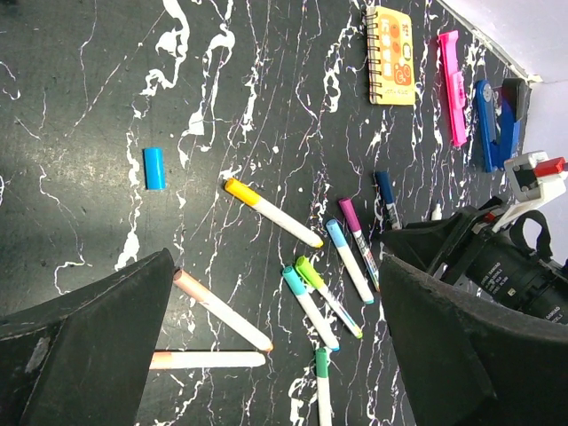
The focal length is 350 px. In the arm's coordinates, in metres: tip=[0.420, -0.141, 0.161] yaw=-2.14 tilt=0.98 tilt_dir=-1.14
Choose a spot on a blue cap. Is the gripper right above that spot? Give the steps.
Blue cap: at (334, 230)
Spot straight below the gripper: (156, 226)
Gap right in the picture ≈ 0.184 m
Gap up in the picture ≈ -0.016 m
Picture right, in the arm's axes = (cos(yaw), sin(yaw)) = (cos(-2.14), sin(-2.14)) = (-0.539, -0.842)
Picture up, in the arm's axes = (-sin(yaw), cos(yaw)) = (0.842, -0.539)
Move = gap right * picture right + gap up * picture up = 0.184 * (-0.539, -0.842) + (-0.016) * (0.842, -0.539) = (-0.113, -0.146) m
Target = tip + move = (0.420, -0.141) + (-0.113, -0.146) = (0.307, -0.287) m
Distance to move = sqrt((-0.113)^2 + (-0.146)^2) = 0.185 m
Lined up (within 0.02 m)? 0.185 >= 0.02, so no
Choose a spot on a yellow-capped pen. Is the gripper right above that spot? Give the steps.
Yellow-capped pen: at (240, 190)
Spot straight below the gripper: (156, 226)
Gap right in the picture ≈ 0.069 m
Gap up in the picture ≈ 0.026 m
Picture right, in the arm's axes = (cos(yaw), sin(yaw)) = (cos(-2.14), sin(-2.14)) = (-0.539, -0.842)
Picture up, in the arm's axes = (-sin(yaw), cos(yaw)) = (0.842, -0.539)
Move = gap right * picture right + gap up * picture up = 0.069 * (-0.539, -0.842) + 0.026 * (0.842, -0.539) = (-0.015, -0.072) m
Target = tip + move = (0.420, -0.141) + (-0.015, -0.072) = (0.405, -0.213) m
Distance to move = sqrt((-0.015)^2 + (-0.072)^2) = 0.074 m
Lined up (within 0.02 m)? 0.074 >= 0.02, so no
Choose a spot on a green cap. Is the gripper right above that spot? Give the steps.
Green cap: at (304, 268)
Spot straight below the gripper: (156, 226)
Gap right in the picture ≈ 0.142 m
Gap up in the picture ≈ -0.051 m
Picture right, in the arm's axes = (cos(yaw), sin(yaw)) = (cos(-2.14), sin(-2.14)) = (-0.539, -0.842)
Picture up, in the arm's axes = (-sin(yaw), cos(yaw)) = (0.842, -0.539)
Move = gap right * picture right + gap up * picture up = 0.142 * (-0.539, -0.842) + (-0.051) * (0.842, -0.539) = (-0.119, -0.092) m
Target = tip + move = (0.420, -0.141) + (-0.119, -0.092) = (0.301, -0.233) m
Distance to move = sqrt((-0.119)^2 + (-0.092)^2) = 0.150 m
Lined up (within 0.02 m)? 0.150 >= 0.02, so no
